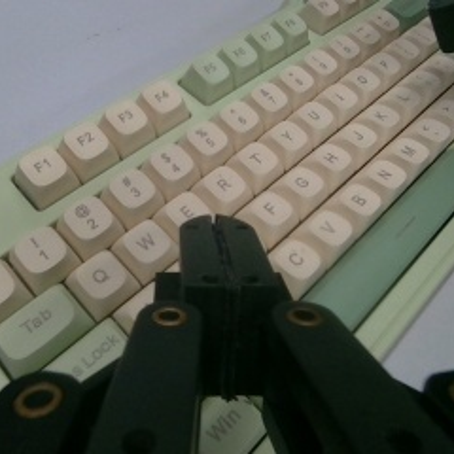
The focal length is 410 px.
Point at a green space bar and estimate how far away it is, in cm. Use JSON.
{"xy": [349, 288], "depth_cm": 13.4}
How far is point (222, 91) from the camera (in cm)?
18.2
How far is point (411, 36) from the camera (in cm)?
21.2
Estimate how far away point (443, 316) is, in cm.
15.9
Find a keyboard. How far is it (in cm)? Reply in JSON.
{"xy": [349, 137], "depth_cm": 17.1}
